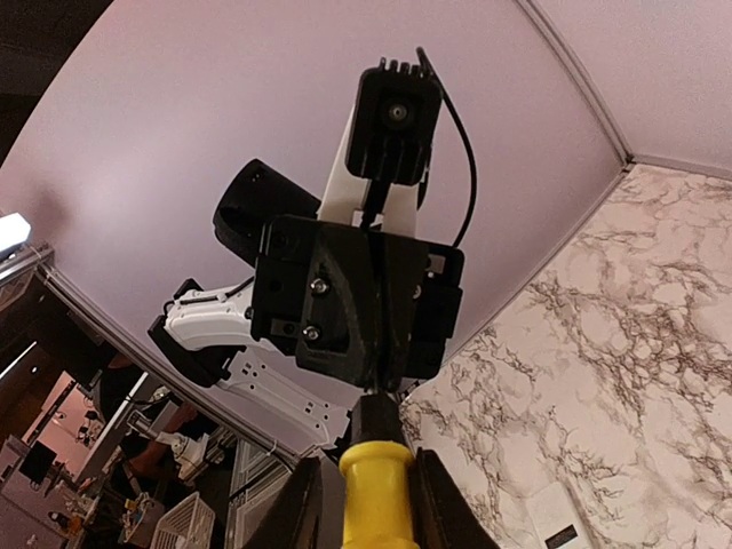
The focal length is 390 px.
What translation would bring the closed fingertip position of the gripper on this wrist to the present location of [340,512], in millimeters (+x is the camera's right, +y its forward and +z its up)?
(-33, 532, -386)

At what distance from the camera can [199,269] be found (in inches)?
26.85

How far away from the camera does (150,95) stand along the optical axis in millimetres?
575

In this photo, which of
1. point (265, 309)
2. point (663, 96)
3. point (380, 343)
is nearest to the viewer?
point (380, 343)

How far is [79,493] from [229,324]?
312.7 centimetres

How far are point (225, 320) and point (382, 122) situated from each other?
0.276 m

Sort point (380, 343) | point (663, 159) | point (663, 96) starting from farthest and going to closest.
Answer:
point (663, 159) > point (663, 96) > point (380, 343)

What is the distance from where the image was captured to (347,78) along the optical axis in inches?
24.36

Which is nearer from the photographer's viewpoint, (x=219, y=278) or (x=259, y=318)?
(x=259, y=318)

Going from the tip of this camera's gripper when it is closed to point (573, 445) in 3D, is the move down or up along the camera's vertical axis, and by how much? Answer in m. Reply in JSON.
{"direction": "down", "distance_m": 0.168}

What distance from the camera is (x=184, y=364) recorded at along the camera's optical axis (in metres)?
0.467

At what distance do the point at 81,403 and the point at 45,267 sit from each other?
3558mm

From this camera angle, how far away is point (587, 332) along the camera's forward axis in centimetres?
51.9

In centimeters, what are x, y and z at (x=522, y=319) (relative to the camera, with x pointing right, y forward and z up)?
(29.0, 65.0, -8.4)

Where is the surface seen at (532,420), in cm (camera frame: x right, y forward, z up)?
(24.7, 49.3, -20.9)

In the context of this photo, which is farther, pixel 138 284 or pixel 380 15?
pixel 138 284

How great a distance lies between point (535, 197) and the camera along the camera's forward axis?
0.735 metres

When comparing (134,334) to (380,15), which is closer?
(380,15)

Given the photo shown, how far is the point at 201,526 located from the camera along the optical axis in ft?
3.454

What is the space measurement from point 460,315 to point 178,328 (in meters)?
0.552

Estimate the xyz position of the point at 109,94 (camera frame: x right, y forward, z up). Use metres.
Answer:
(-0.441, 0.559, 0.316)

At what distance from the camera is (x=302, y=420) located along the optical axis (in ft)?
1.710

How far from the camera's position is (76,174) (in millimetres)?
591

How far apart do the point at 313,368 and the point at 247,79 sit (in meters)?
0.594

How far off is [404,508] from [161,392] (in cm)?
94.6

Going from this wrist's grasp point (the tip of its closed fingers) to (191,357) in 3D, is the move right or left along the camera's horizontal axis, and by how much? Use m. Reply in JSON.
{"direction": "left", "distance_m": 0.211}

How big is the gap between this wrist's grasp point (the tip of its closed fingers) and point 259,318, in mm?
115
